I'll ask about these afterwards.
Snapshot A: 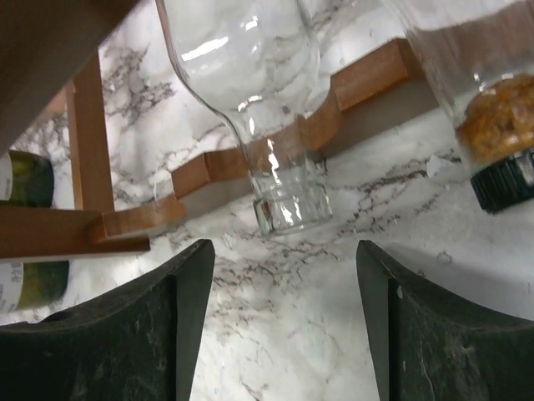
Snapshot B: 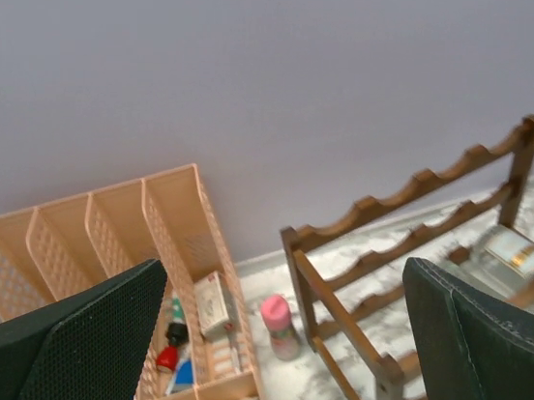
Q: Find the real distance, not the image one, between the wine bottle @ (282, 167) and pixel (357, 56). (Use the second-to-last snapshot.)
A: 72 millimeters
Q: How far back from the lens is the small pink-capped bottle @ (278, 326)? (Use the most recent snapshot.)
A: 611 millimeters
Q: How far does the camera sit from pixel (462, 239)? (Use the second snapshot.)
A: 788 millimeters
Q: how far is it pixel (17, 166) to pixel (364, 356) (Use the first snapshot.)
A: 366 millimeters
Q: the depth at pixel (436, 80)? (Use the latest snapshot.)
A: 682 millimeters
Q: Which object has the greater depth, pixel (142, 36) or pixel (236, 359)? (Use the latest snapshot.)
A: pixel (236, 359)
